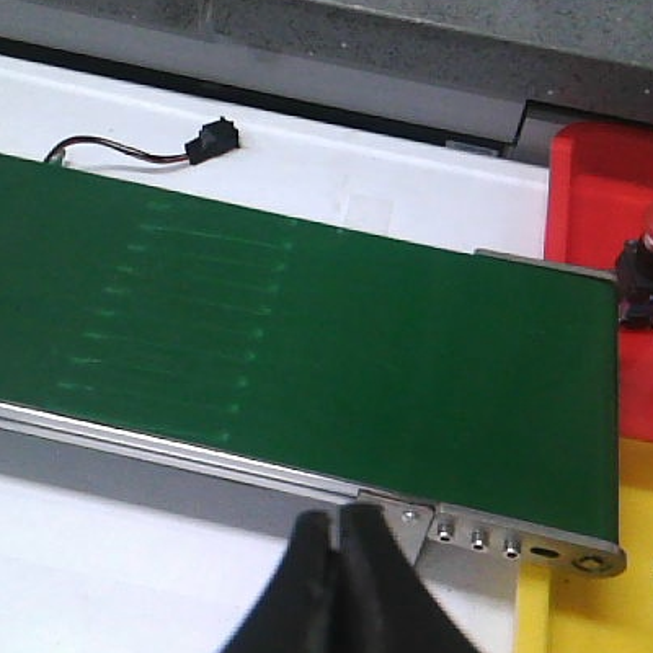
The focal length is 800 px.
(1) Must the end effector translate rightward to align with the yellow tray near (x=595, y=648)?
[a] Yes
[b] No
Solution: [a]
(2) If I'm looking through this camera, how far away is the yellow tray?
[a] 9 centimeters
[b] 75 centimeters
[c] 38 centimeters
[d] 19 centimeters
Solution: [c]
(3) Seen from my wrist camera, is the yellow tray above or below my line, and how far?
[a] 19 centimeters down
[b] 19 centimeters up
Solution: [a]
